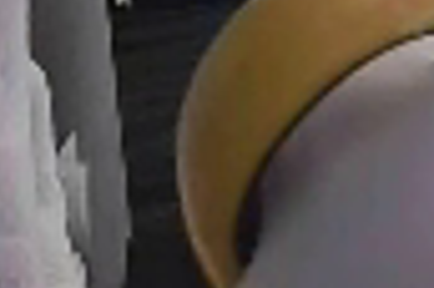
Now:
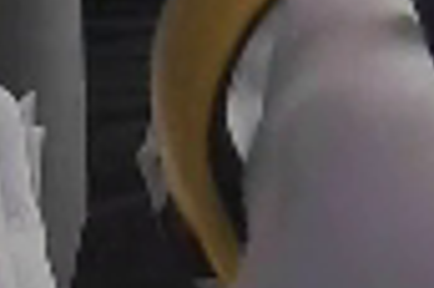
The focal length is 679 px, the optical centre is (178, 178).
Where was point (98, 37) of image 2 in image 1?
[126, 55]
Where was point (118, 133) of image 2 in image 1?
[152, 147]
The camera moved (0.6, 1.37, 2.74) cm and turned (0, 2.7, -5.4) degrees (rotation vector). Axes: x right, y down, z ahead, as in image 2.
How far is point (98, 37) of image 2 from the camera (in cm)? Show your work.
In image 1: (126, 55)
Lens distortion: too large to triangulate
Depth ≈ 226.2 cm
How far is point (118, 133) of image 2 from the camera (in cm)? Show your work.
In image 1: (152, 147)
Lens distortion: too large to triangulate
Depth ≈ 171.8 cm
